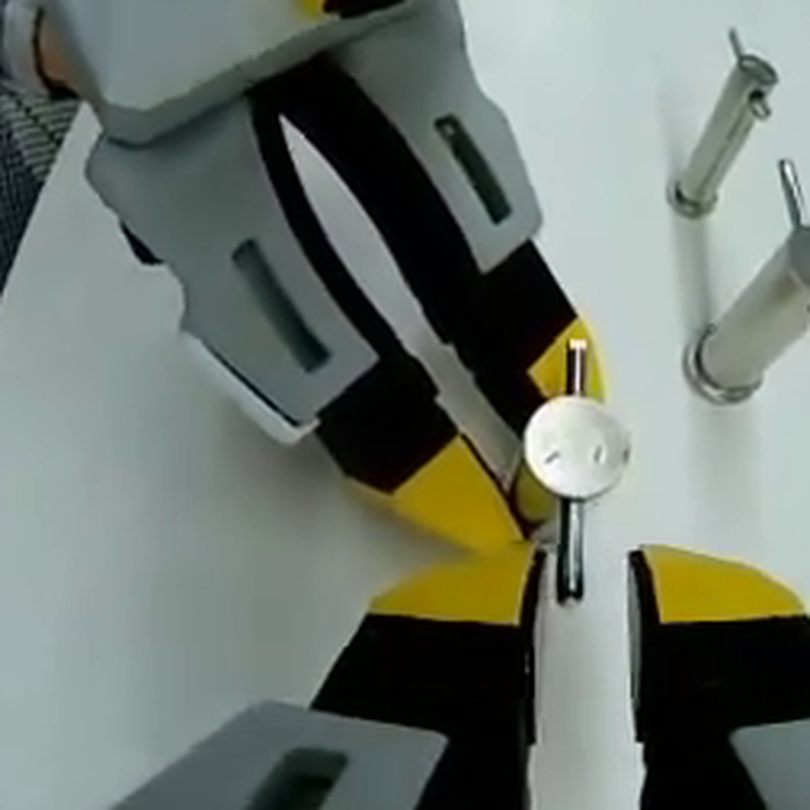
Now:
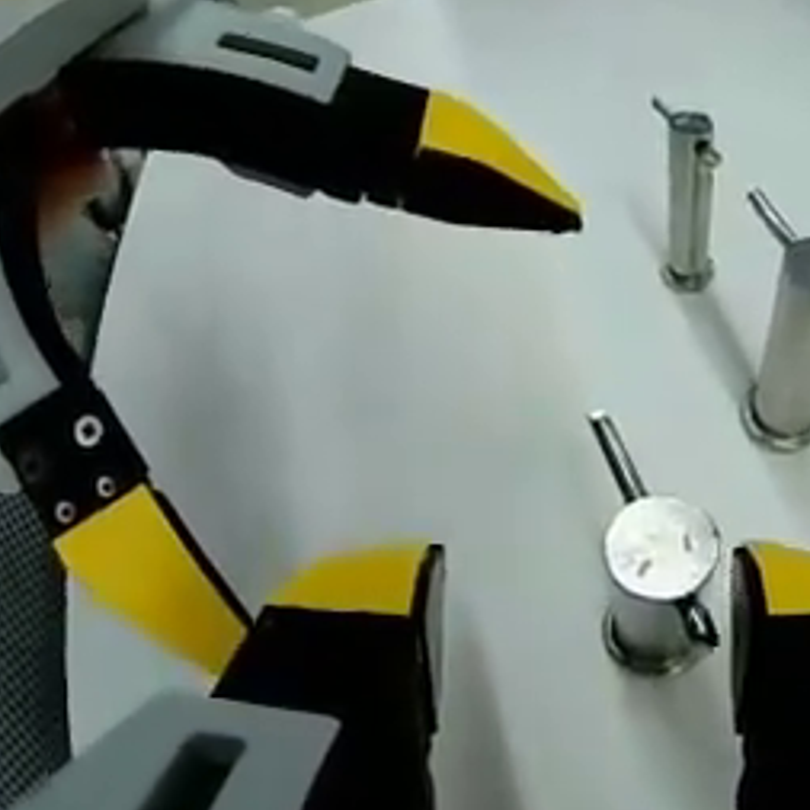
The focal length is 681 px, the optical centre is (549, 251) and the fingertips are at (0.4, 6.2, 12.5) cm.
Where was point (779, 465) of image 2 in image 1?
[701, 410]
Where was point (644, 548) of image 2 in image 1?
[559, 439]
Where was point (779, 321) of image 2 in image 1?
[757, 288]
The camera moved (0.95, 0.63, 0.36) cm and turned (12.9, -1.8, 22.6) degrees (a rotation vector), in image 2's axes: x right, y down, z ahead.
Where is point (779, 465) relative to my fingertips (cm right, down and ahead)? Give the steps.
In image 1: (701, 410)
Lens distortion: too large to triangulate
Depth by eye ≈ 17.7 cm
Right of the camera ≈ 6.5 cm
Down from the camera ≈ 6.0 cm
Offset = (right, down, depth) − fingertips = (6.5, 6.0, 17.7) − (0.4, 6.2, 12.5) = (6.1, -0.2, 5.2) cm
Between the fingers? no
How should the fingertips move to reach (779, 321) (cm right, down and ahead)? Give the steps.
In image 1: (757, 288)
Lens distortion: small
Without the rotation = (757, 288) rotated by (-12.9, 1.8, -22.6) degrees = (814, 352)
Parallax in x = 814 − 779 = 35 px
Pixels from centre = 814 − 549 = 265 px
Depth = (focal length × move right − pixels from centre × move ahead) / parallax = (681 × 0.95 − 265 × 0.36) / 35 = (646.95 − 95.4) / 35 = 551.55 / 35 = 15.8 cm
Right of the camera ≈ 5.6 cm
Down from the camera ≈ 1.7 cm
Offset = (right, down, depth) − fingertips = (5.6, 1.7, 15.8) − (0.4, 6.2, 12.5) = (5.2, -4.5, 3.3) cm
Between the fingers? no
